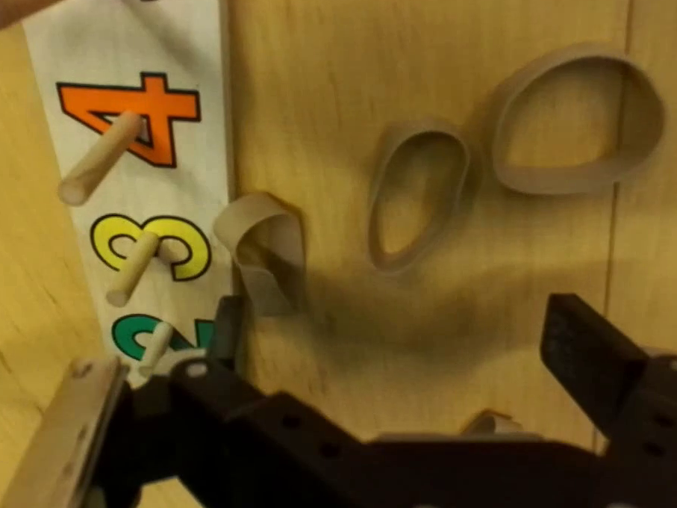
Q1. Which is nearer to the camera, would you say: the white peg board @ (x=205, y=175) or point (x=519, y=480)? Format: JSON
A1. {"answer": "point (x=519, y=480)"}

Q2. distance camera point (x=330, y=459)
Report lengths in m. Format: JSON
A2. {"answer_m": 0.08}

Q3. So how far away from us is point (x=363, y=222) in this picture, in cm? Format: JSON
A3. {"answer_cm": 18}

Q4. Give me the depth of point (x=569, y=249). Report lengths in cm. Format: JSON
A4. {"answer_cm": 18}

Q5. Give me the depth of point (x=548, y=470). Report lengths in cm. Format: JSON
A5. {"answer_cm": 9}

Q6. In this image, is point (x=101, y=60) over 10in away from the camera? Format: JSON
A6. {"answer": false}

